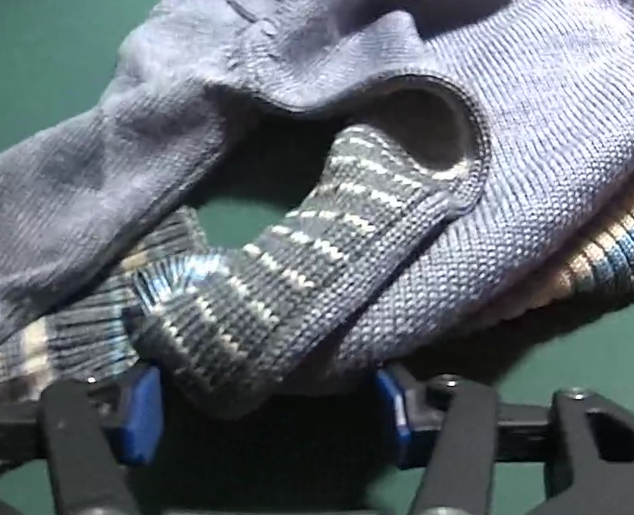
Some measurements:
which one is more distant point <76, 209> or the striped cuff at <230, 317>
point <76, 209>
Find the depth of point <113, 295>. Answer in cm. Number only.
19.1
How far from the camera would you say point <338, 282> is in cm? Number only.
13.5
Tell me how far into the scene point <316, 386> sits, measured from the camera. Answer in cm. Number only.
14.1
